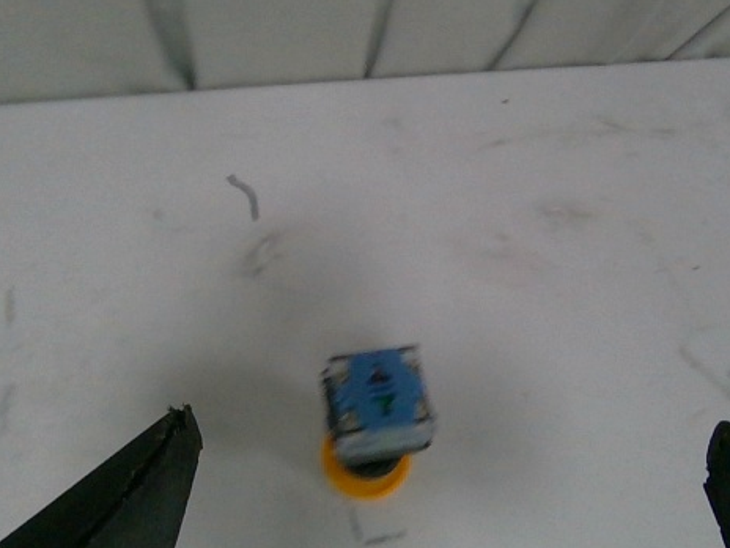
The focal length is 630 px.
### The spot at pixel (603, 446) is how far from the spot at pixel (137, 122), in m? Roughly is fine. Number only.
0.31

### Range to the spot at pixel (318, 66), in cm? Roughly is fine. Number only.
38

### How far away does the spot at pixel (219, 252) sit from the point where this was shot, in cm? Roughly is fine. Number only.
32

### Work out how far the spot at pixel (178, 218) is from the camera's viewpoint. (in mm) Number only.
334

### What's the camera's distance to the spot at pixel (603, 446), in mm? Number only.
283

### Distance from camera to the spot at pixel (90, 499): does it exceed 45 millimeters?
yes

